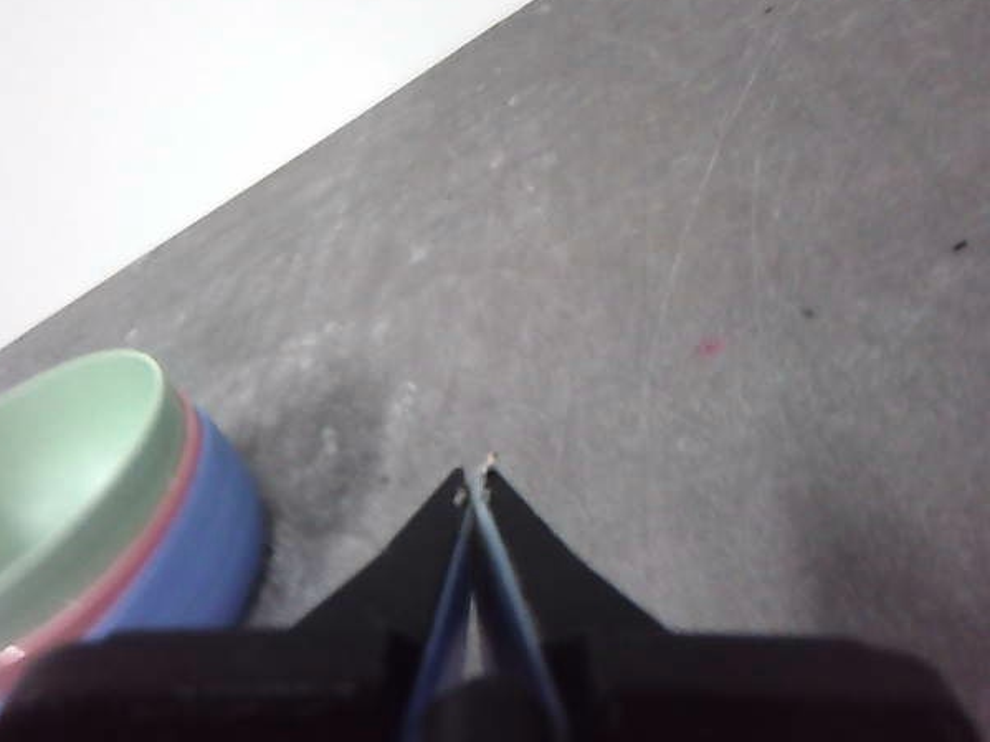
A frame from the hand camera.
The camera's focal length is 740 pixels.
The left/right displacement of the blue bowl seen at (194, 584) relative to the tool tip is 10.8 centimetres to the left.
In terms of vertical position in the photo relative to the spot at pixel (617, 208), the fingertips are further down.
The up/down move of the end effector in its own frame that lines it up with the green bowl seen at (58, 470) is 12.1 centimetres down.
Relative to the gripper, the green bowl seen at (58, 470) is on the left.
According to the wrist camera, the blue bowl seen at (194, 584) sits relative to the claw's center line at 11.9 centimetres down.
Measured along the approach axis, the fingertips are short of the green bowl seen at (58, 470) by 20.8 centimetres.
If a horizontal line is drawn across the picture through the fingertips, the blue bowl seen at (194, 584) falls below it.
